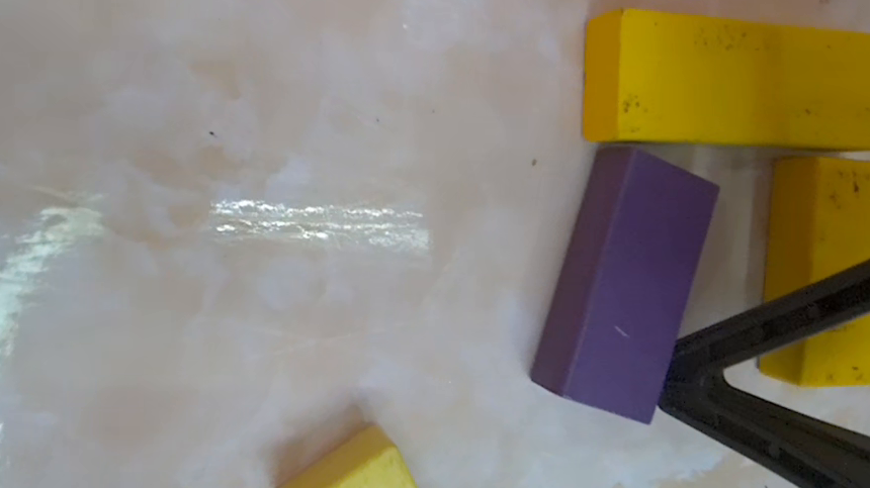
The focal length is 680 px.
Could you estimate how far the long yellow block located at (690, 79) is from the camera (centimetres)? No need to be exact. About 17 cm.
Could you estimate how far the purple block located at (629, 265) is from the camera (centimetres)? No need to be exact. About 17 cm.
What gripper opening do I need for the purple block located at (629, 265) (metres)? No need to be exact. Looks like 0.03 m.
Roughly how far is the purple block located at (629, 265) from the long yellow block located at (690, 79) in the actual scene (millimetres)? About 46 mm, straight-line.
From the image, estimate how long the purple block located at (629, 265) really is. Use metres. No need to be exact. close to 0.06 m
